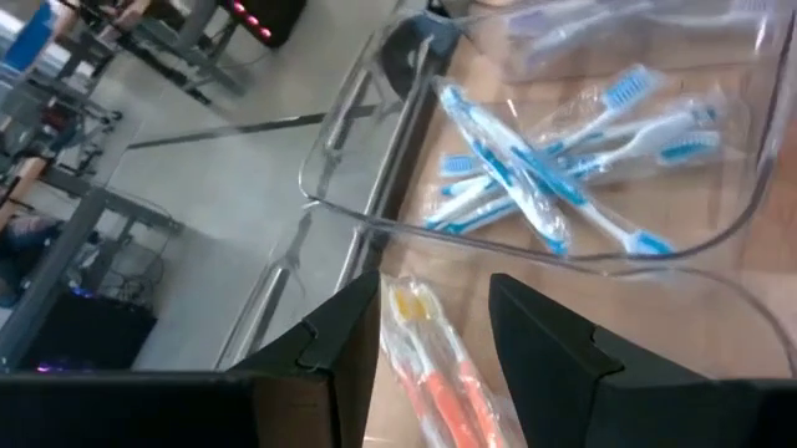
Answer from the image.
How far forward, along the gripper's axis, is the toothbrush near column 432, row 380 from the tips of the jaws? 115mm.
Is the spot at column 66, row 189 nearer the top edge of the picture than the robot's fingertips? Yes.
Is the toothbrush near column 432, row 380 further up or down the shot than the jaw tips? Down.
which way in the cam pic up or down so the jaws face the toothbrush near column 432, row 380 Down.
